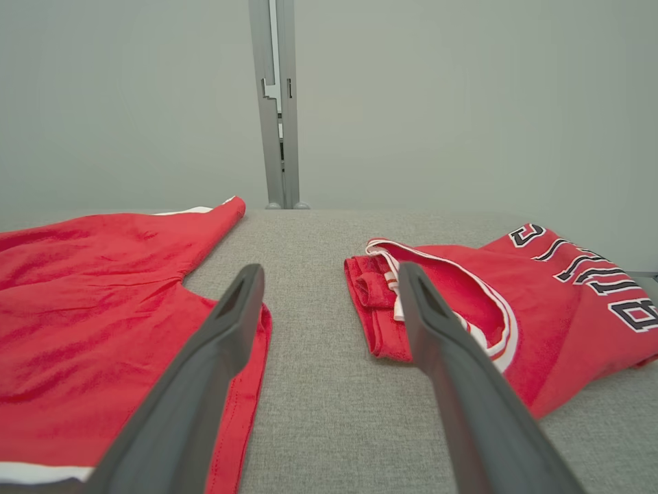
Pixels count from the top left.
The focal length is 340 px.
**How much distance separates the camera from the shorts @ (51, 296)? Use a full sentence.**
The distance from the camera to the shorts @ (51, 296) comes out to 24.9 centimeters.

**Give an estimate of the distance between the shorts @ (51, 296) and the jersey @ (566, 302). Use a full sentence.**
The distance of the shorts @ (51, 296) from the jersey @ (566, 302) is about 38.6 centimeters.

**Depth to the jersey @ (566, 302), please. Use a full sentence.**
Judging by eye, the jersey @ (566, 302) is 24.5 centimeters from the camera.

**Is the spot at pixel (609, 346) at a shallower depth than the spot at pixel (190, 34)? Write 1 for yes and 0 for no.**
1

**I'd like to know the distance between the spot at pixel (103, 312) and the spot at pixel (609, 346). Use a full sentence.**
Going straight from the spot at pixel (103, 312) to the spot at pixel (609, 346) covers 35.5 centimeters.

